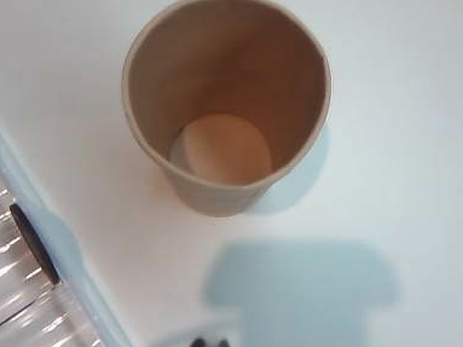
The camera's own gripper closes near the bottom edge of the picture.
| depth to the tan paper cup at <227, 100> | 27.2 cm |
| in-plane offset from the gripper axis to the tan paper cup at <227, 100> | left: 1.2 cm and down: 5.0 cm |
